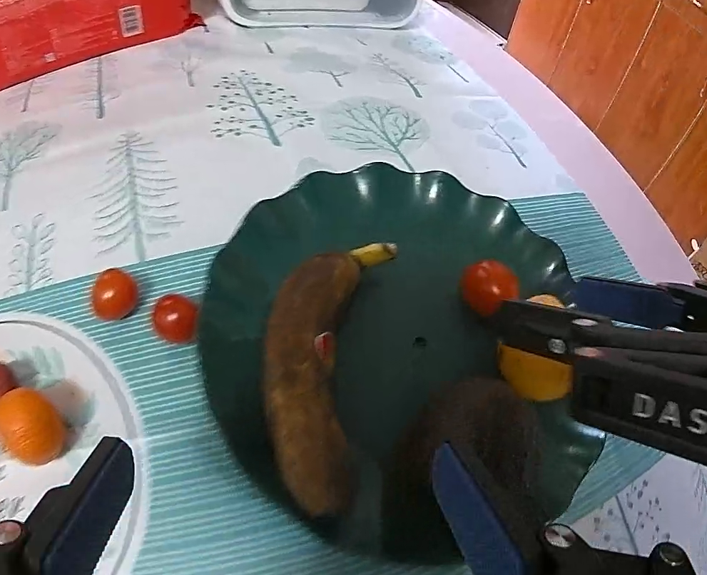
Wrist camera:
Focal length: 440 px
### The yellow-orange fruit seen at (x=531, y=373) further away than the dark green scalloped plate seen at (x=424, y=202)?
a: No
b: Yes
a: No

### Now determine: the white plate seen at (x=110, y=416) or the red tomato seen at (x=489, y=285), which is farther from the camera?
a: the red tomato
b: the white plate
a: the red tomato

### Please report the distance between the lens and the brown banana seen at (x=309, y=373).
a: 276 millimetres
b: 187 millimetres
b: 187 millimetres

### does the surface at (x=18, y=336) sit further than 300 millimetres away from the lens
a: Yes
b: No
b: No

